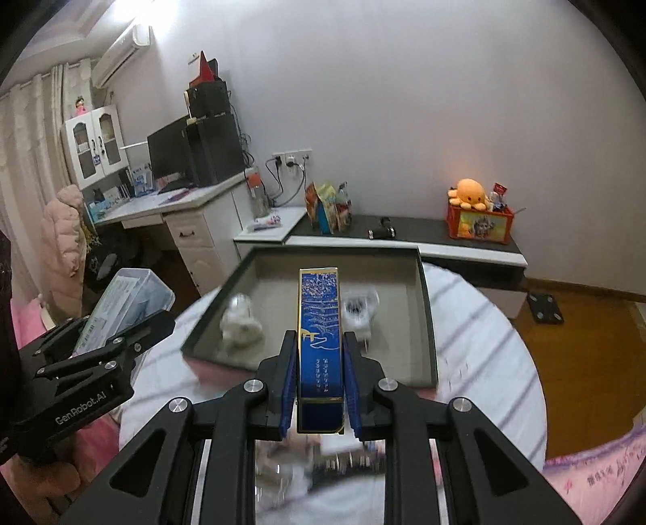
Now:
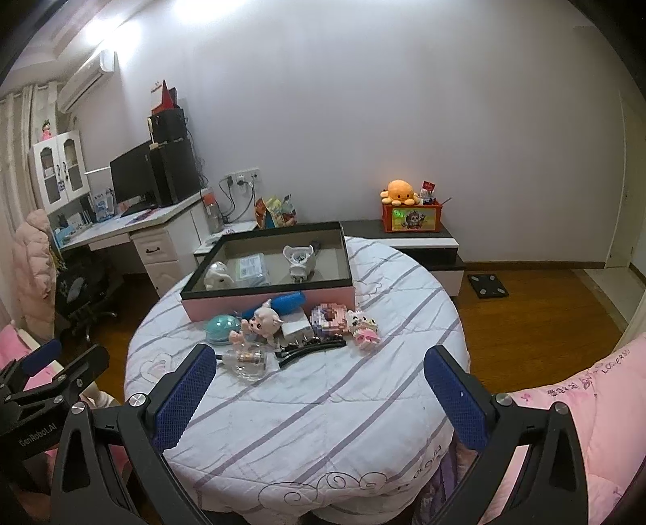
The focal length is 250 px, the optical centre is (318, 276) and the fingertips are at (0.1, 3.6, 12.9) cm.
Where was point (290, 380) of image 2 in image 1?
[321, 513]
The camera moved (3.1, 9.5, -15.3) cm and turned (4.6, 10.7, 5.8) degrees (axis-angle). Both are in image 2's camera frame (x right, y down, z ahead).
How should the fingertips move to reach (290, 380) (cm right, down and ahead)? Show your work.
Same point in image 1: (321, 513)
Lens distortion: too large to triangulate
Estimated depth ≈ 27.9 cm
Right of the camera ≈ -3.3 cm
Down from the camera ≈ 12.3 cm
Offset = (right, down, depth) - fingertips = (-3.3, 12.3, 27.9) - (0.1, 3.6, 12.9) = (-3.4, 8.7, 15.0) cm
Would closing now pinch that exact spot? no
